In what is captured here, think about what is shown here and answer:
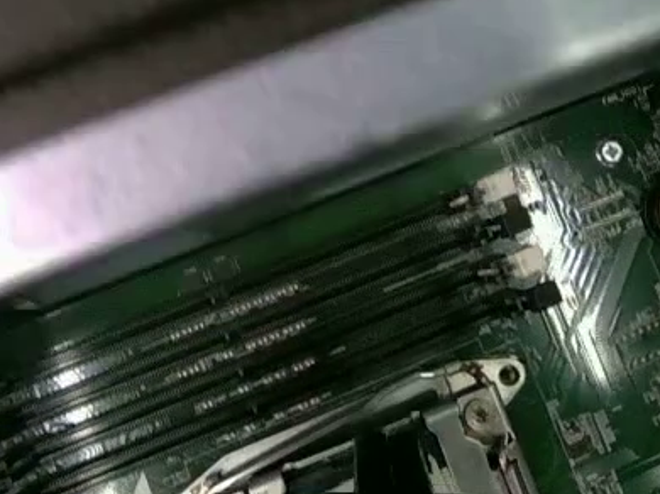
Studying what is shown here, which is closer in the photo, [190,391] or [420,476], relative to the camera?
[420,476]

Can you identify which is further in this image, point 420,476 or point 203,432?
point 203,432

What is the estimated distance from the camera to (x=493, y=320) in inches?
7.35

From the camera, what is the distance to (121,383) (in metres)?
0.182

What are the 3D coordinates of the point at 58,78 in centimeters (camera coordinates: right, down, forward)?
(-1.5, -0.9, 3.6)

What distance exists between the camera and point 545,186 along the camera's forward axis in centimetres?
18.9

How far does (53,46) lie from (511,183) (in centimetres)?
14.9

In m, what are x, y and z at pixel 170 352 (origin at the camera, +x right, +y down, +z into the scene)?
(-0.042, 0.028, 0.182)

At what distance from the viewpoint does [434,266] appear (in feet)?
0.606

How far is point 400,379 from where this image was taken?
0.184 metres

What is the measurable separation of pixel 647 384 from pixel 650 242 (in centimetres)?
4.0

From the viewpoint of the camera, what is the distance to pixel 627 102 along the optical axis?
19.1 cm

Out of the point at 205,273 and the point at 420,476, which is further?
the point at 205,273

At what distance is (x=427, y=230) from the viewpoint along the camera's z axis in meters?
0.185

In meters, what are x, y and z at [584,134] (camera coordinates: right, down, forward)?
(0.074, -0.033, 0.190)

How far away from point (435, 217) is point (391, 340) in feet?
0.117

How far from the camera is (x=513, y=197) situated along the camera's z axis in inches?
6.79

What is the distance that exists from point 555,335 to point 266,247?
0.084m

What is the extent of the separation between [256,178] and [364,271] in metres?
0.148

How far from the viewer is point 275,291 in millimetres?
184

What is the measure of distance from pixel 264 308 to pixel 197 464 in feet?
0.146
